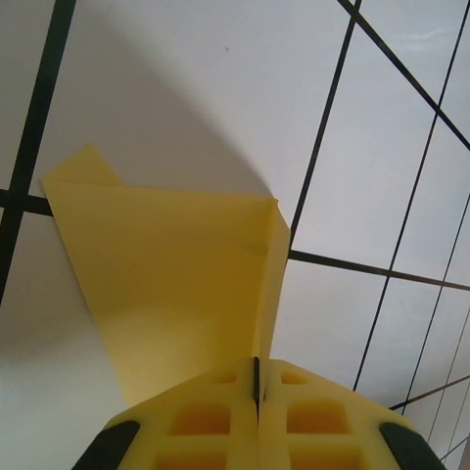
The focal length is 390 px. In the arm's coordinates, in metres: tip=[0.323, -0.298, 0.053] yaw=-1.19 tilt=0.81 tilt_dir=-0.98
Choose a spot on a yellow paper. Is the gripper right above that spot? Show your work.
Yellow paper: at (178, 268)
Where the gripper would land: (165, 318)
Offset right in the image ~ 0.006 m
Offset up in the image ~ 0.015 m
Image right, in the arm's axes = (cos(yaw), sin(yaw)) = (cos(-1.19), sin(-1.19)) = (0.372, -0.928)
Image up, in the arm's axes = (-sin(yaw), cos(yaw)) = (0.928, 0.372)
Move = offset right * image right + offset up * image up = 0.006 * (0.372, -0.928) + 0.015 * (0.928, 0.372) = (0.016, 0.000) m
New position = tip + move = (0.323, -0.298) + (0.016, 0.000) = (0.339, -0.298) m
Length of the move = sqrt(0.016**2 + 0.000**2) = 0.016 m
Lined up (within 0.02 m)? 0.016 < 0.02, so yes
